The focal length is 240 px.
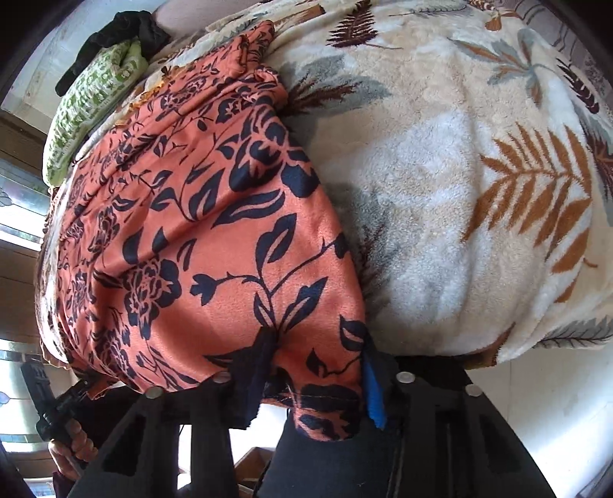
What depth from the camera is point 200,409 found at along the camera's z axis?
2.37 inches

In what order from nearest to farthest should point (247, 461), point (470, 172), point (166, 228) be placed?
point (470, 172), point (166, 228), point (247, 461)

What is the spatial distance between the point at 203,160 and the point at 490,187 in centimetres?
17.0

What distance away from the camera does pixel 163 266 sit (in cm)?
14.3

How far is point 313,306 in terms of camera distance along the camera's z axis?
11.3 centimetres

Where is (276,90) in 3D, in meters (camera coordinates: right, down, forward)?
(-0.025, -0.132, 0.134)

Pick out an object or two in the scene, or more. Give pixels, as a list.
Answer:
- crumpled black cloth (114,34)
- puffy green-and-white checked pillow (91,100)

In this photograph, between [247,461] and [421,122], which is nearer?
[421,122]

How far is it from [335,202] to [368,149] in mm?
41

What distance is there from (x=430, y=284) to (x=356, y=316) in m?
0.041

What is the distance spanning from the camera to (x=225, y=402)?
0.231ft

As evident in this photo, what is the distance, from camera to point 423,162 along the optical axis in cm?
11.1

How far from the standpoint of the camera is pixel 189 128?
0.170 meters

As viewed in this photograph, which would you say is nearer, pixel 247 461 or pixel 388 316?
pixel 388 316

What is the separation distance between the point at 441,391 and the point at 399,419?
0.065 feet

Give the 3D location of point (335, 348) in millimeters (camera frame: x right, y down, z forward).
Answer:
(11, 37, 106)

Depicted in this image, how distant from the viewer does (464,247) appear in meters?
0.100

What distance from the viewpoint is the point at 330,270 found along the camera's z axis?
0.111m
